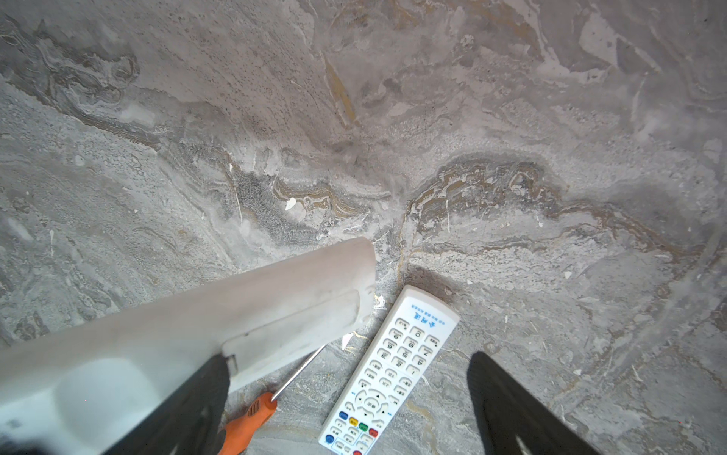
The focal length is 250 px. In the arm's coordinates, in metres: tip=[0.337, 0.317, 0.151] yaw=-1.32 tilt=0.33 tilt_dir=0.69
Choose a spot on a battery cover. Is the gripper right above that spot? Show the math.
Battery cover: pixel (294, 331)
Spot straight below the gripper: (352, 325)
Gap right in the picture ≈ -0.022 m
Gap up in the picture ≈ 0.006 m (as if seen from straight overhead; perspective puts the point's pixel below the landing spot)
Picture right, in the arm's axes = (cos(yaw), sin(yaw)) = (cos(-1.32), sin(-1.32)) = (0.248, -0.969)
Picture up, in the arm's axes = (-sin(yaw), cos(yaw)) = (0.969, 0.248)
Move = gap right × picture right + gap up × picture up = -0.022 × (0.248, -0.969) + 0.006 × (0.969, 0.248) = (0.000, 0.023) m
Target = tip + move = (0.337, 0.317) + (0.000, 0.023) = (0.337, 0.340) m
Length of the move = √(0.000² + 0.023²) = 0.023 m
Lined up (within 0.02 m)? 0.023 ≥ 0.02, so no
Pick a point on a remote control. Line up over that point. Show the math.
Remote control: pixel (220, 322)
Spot straight below the gripper: (352, 325)
Gap right in the picture ≈ -0.044 m
Gap up in the picture ≈ 0.018 m
Picture right, in the arm's axes = (cos(yaw), sin(yaw)) = (cos(-1.32), sin(-1.32)) = (0.248, -0.969)
Picture up, in the arm's axes = (-sin(yaw), cos(yaw)) = (0.969, 0.248)
Move = gap right × picture right + gap up × picture up = -0.044 × (0.248, -0.969) + 0.018 × (0.969, 0.248) = (0.007, 0.047) m
Target = tip + move = (0.337, 0.317) + (0.007, 0.047) = (0.344, 0.364) m
Length of the move = √(0.007² + 0.047²) = 0.048 m
Lined up to begin with (within 0.02 m)? 0.048 ≥ 0.02, so no
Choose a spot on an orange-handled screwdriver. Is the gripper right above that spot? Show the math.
Orange-handled screwdriver: pixel (252, 417)
Spot straight below the gripper: (352, 325)
Gap right in the picture ≈ -0.111 m
Gap up in the picture ≈ -0.153 m
Picture right, in the arm's axes = (cos(yaw), sin(yaw)) = (cos(-1.32), sin(-1.32)) = (0.248, -0.969)
Picture up, in the arm's axes = (-sin(yaw), cos(yaw)) = (0.969, 0.248)
Move = gap right × picture right + gap up × picture up = -0.111 × (0.248, -0.969) + (-0.153) × (0.969, 0.248) = (-0.176, 0.070) m
Target = tip + move = (0.337, 0.317) + (-0.176, 0.070) = (0.161, 0.387) m
Length of the move = √((-0.176)² + 0.070²) = 0.189 m
Lined up (within 0.02 m)? 0.189 ≥ 0.02, so no
